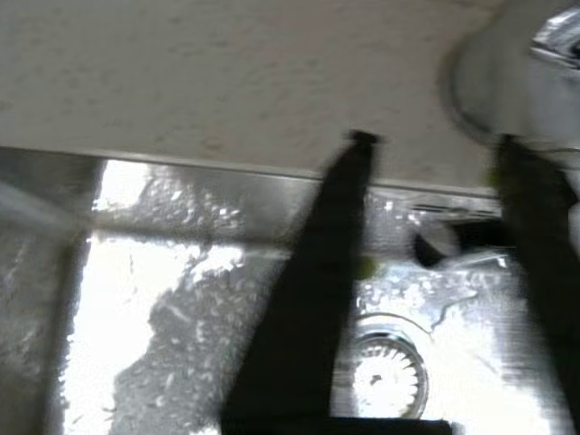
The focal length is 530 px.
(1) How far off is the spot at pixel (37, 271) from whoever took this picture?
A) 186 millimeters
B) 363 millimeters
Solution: B
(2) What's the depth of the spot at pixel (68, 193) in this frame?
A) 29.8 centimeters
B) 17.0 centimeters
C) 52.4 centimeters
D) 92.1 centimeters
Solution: A
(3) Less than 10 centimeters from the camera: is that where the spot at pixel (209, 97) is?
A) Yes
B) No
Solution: B
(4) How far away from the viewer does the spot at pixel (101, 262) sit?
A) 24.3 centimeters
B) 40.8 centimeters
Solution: B
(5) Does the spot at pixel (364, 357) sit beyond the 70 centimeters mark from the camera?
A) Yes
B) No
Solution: B
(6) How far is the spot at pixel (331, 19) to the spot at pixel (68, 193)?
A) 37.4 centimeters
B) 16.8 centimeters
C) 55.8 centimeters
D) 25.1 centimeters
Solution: B
